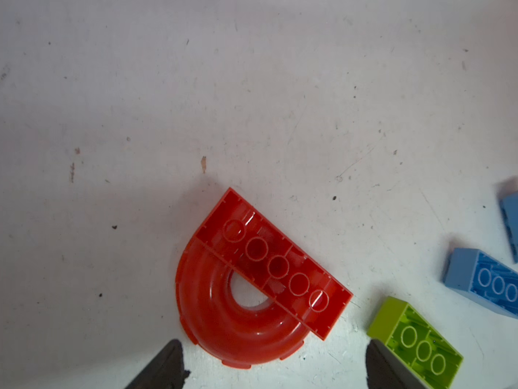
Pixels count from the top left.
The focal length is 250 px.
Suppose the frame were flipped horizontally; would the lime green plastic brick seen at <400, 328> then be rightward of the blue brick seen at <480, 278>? yes
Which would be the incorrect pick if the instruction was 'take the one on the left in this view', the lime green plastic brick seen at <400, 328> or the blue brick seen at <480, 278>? the blue brick
